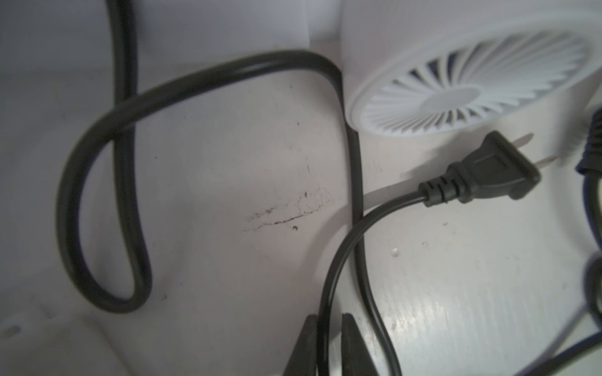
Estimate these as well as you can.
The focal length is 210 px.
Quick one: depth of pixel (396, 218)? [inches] ~4.1 inches
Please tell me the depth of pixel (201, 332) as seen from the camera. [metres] ~0.095 metres
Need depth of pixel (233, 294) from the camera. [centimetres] ~9.7 centimetres
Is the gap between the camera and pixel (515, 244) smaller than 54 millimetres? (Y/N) N
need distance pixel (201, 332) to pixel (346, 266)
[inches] ~2.8 inches
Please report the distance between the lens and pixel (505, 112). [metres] ~0.082 metres
